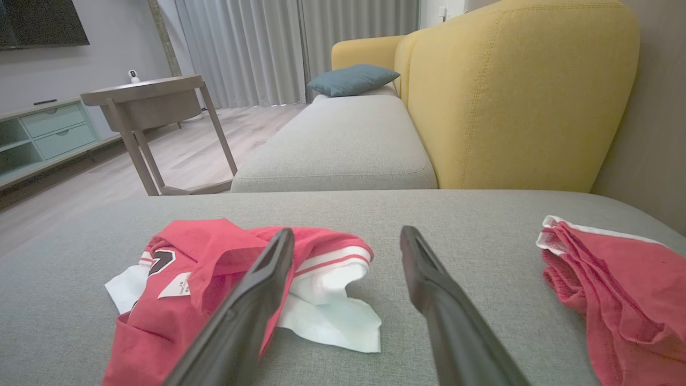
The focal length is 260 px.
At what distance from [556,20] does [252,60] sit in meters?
3.901

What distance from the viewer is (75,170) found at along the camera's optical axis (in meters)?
2.014

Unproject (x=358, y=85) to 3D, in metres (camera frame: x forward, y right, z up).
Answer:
(1.616, 0.091, 0.795)

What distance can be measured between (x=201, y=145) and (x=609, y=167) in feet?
8.306

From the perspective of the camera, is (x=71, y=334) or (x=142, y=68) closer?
(x=71, y=334)

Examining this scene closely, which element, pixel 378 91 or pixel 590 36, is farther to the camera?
pixel 378 91

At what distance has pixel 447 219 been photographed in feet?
1.253

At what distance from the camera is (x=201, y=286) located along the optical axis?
21.1cm

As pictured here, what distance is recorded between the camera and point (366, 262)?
0.236m

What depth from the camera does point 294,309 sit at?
0.262 m

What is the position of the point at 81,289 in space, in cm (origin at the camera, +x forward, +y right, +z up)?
(32.2, -33.4, -9.6)

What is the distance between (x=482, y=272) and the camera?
0.291 meters

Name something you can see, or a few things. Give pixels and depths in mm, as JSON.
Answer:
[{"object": "garment", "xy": [182, 289], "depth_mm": 236}]

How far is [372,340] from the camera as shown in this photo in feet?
0.758

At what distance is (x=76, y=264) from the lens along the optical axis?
369mm

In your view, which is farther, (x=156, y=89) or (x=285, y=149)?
(x=156, y=89)

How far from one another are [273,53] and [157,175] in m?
2.795

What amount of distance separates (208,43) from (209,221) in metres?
4.243
